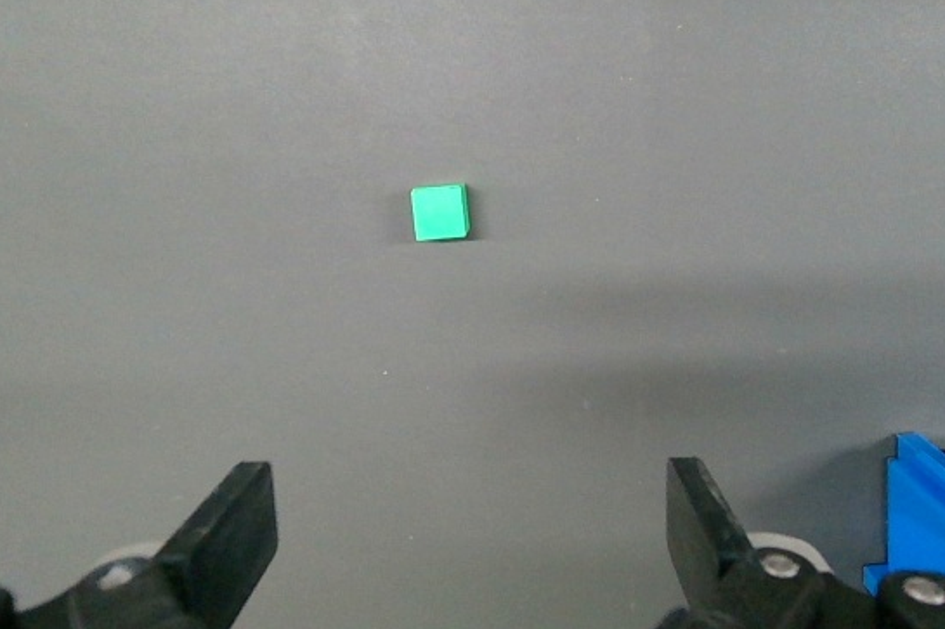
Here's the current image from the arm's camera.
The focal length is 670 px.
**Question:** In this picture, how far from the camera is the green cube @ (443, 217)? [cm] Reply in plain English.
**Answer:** About 47.2 centimetres from the camera.

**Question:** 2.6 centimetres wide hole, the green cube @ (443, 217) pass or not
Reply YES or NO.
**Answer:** NO

